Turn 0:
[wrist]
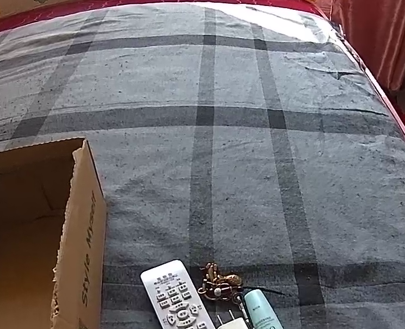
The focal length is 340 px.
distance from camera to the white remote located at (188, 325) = 29.0 cm
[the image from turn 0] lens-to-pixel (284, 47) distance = 75.4 cm
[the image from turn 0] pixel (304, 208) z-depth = 41.1 cm
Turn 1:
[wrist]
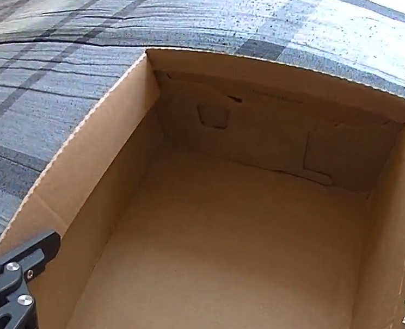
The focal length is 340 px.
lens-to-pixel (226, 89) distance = 27.3 cm
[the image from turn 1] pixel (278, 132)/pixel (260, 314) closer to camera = pixel (260, 314)
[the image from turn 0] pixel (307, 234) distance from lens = 38.2 cm
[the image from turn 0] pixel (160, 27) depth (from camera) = 79.9 cm
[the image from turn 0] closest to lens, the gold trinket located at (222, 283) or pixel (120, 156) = the gold trinket located at (222, 283)
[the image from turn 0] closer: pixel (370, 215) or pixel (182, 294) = pixel (182, 294)
